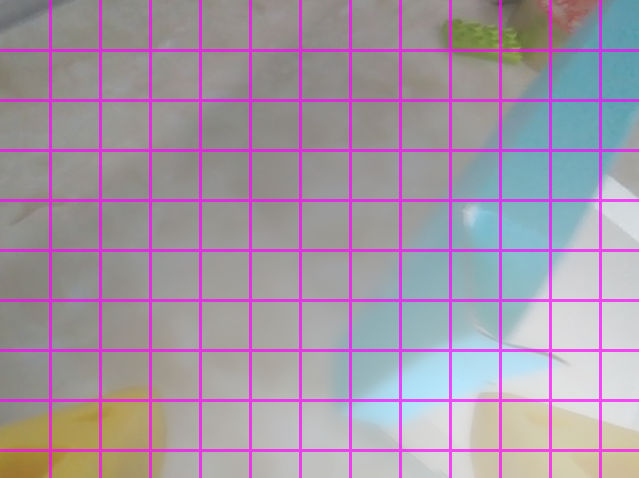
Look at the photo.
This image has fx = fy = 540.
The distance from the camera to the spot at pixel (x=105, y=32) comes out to 349 millimeters.
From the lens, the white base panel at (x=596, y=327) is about 325 millimeters away.
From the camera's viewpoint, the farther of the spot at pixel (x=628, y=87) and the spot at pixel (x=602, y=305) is the spot at pixel (x=602, y=305).
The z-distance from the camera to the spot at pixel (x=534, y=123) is 156 millimeters.
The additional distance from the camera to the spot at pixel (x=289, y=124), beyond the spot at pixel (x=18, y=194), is 72 millimeters.
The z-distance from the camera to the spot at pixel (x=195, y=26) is 373 millimeters.
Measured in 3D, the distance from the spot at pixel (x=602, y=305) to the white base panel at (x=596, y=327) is 18 millimeters.
